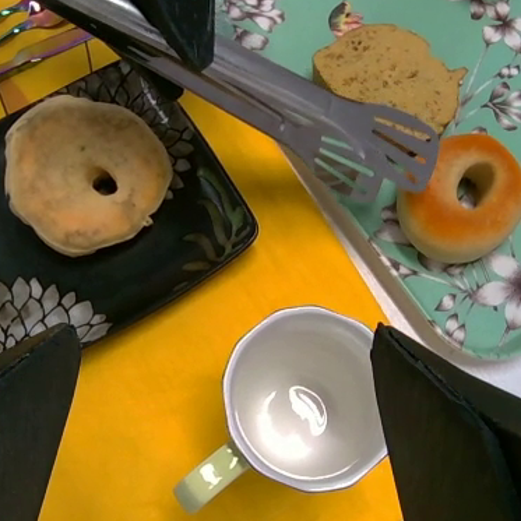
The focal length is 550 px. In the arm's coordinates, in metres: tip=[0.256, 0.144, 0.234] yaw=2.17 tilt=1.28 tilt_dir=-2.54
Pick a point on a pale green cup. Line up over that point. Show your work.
Pale green cup: pixel (298, 384)
Going straight down, the gripper lands at: (233, 404)
Gap right in the image ≈ 0.038 m
Gap up in the image ≈ 0.027 m
Image right, in the arm's axes = (cos(yaw), sin(yaw)) = (cos(2.17), sin(2.17)) = (-0.564, 0.826)
Image up, in the arm's axes = (-sin(yaw), cos(yaw)) = (-0.826, -0.564)
Move = gap right × image right + gap up × image up = 0.038 × (-0.564, 0.826) + 0.027 × (-0.826, -0.564) = (-0.044, 0.016) m
New position = tip + move = (0.256, 0.144) + (-0.044, 0.016) = (0.212, 0.160) m
Distance to move = √((-0.044)² + 0.016²) = 0.047 m
Already lined up (within 0.02 m)? 0.047 ≥ 0.02, so no
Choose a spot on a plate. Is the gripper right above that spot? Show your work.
Plate: pixel (21, 287)
Going straight down, the gripper lands at: (233, 404)
Gap right in the image ≈ -0.152 m
Gap up in the image ≈ 0.095 m
Image right, in the arm's axes = (cos(yaw), sin(yaw)) = (cos(2.17), sin(2.17)) = (-0.564, 0.826)
Image up, in the arm's axes = (-sin(yaw), cos(yaw)) = (-0.826, -0.564)
Move = gap right × image right + gap up × image up = -0.152 × (-0.564, 0.826) + 0.095 × (-0.826, -0.564) = (0.007, -0.179) m
New position = tip + move = (0.256, 0.144) + (0.007, -0.179) = (0.263, -0.035) m
Distance to move = √(0.007² + (-0.179)²) = 0.179 m
Lined up (within 0.02 m)? 0.179 ≥ 0.02, so no
